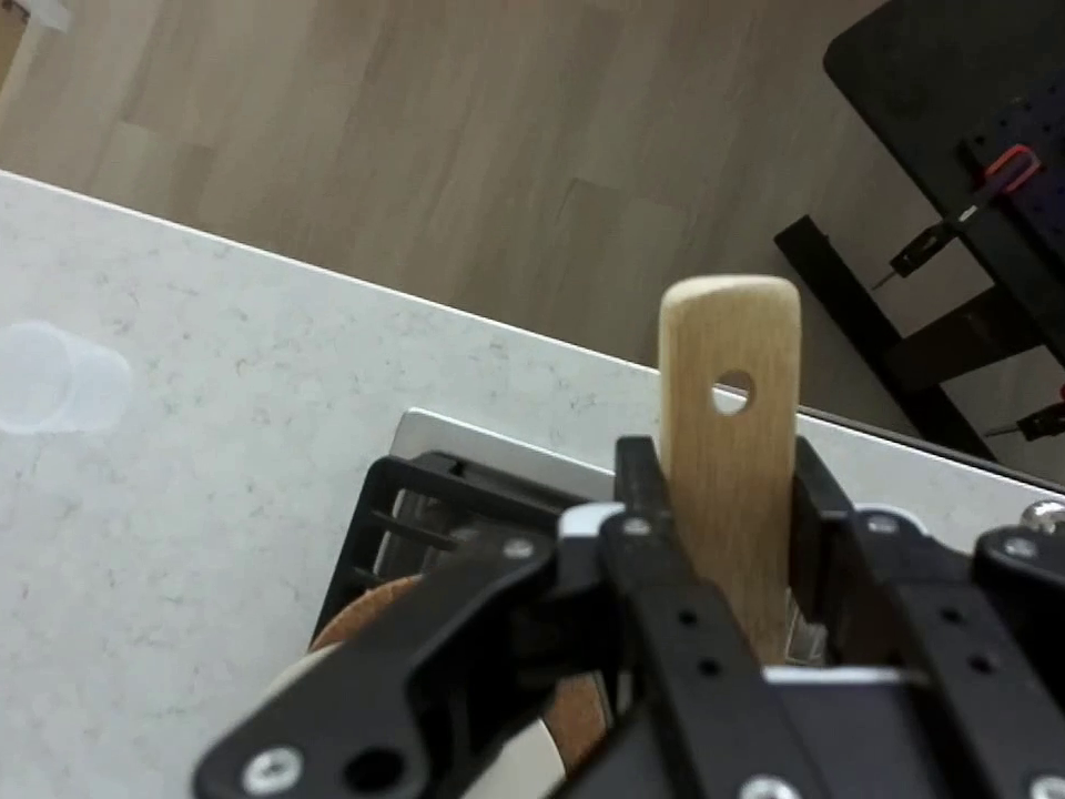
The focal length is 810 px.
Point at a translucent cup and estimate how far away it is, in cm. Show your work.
Pixel: (49, 381)
Endpoints: (50, 324), (50, 432)
Size in the image = 432 - 324 = 108 px
True size: about 7.6 cm
Distance from the camera = focal length * true size / size in the image = 810 * 7.6 / 108 = 57.0 cm
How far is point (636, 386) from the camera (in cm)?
52.3
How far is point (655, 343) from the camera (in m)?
1.495
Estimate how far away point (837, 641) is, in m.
0.134
